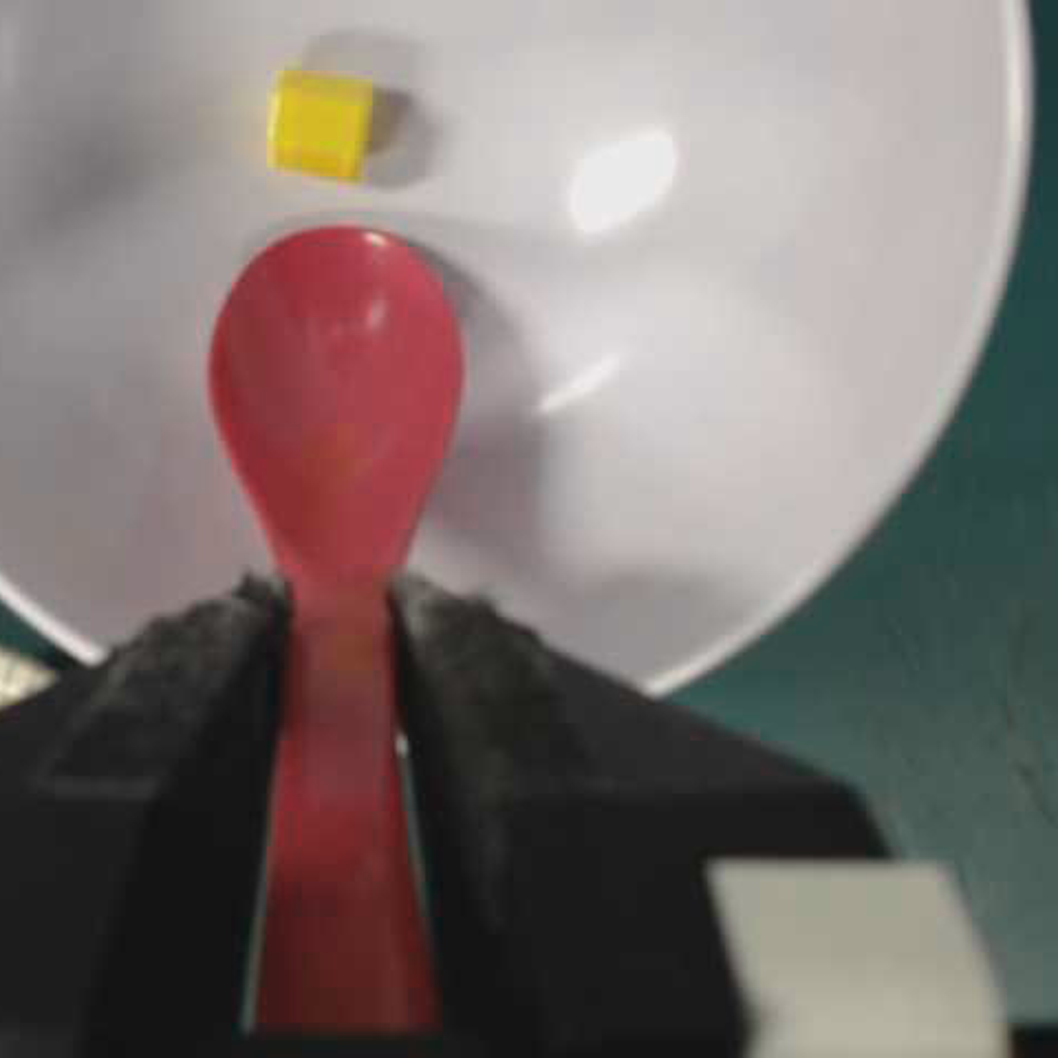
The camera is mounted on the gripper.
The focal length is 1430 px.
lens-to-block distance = 9 inches
